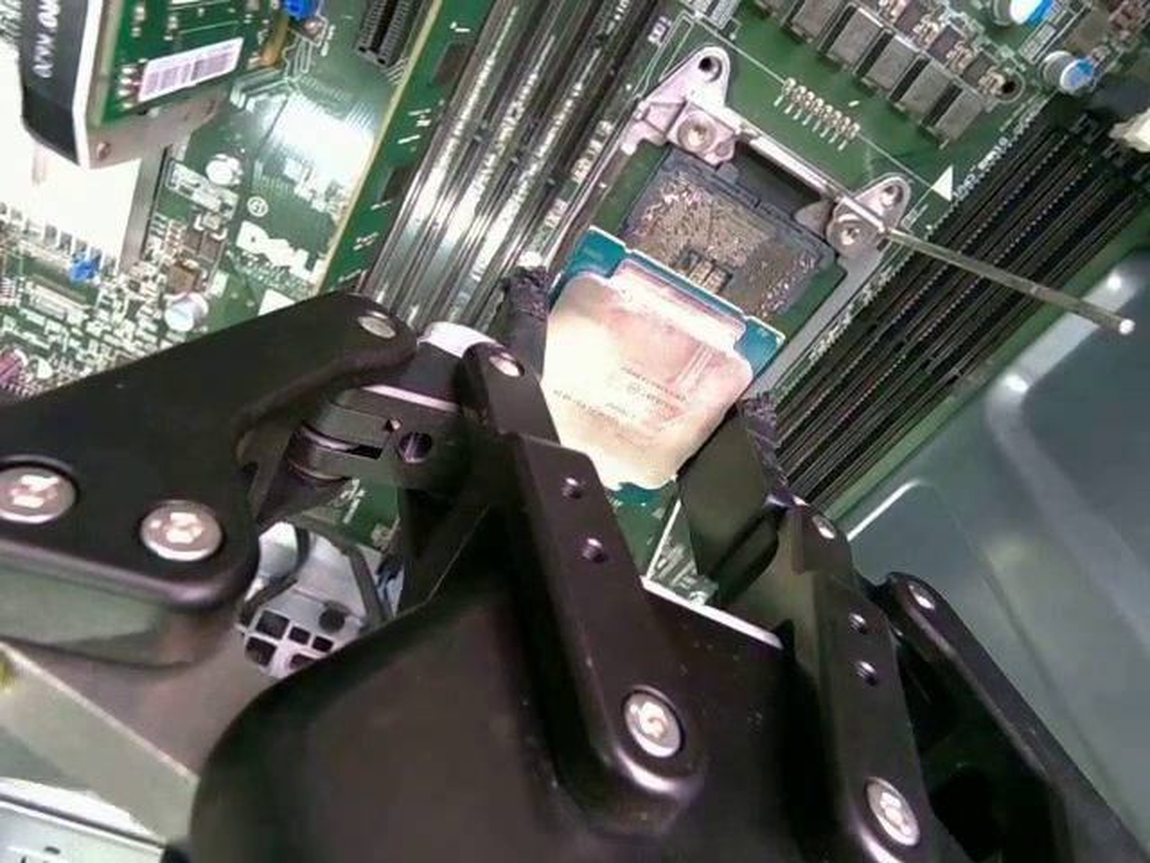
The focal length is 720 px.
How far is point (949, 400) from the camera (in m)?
0.209
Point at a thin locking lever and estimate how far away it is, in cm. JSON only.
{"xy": [989, 274], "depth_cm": 14.2}
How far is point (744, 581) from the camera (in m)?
0.122
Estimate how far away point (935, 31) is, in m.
0.156
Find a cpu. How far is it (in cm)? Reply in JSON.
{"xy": [656, 385], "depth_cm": 14.4}
